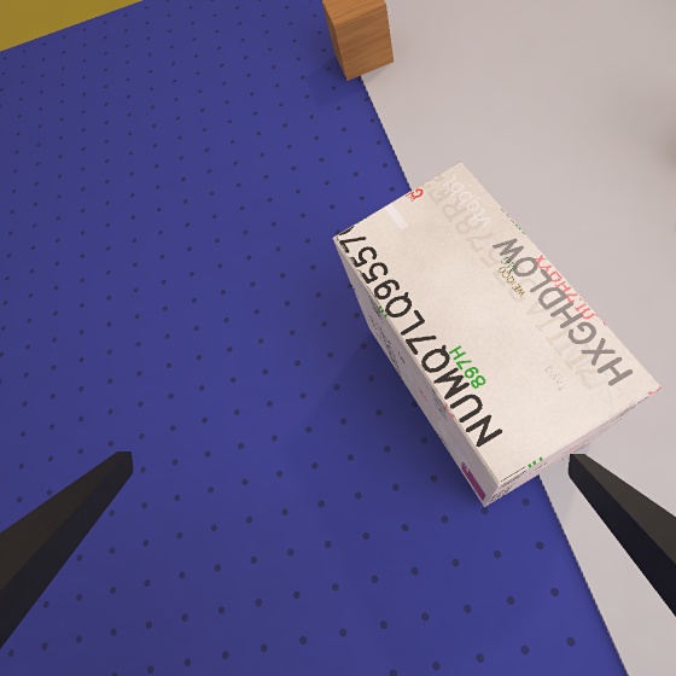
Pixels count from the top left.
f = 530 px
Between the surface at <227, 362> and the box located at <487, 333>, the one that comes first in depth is the box located at <487, 333>.
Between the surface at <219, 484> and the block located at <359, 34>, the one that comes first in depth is the surface at <219, 484>.
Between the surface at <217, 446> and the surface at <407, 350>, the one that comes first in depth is the surface at <407, 350>.
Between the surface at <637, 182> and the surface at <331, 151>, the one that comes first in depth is the surface at <637, 182>.
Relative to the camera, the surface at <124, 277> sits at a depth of 11.9 inches.
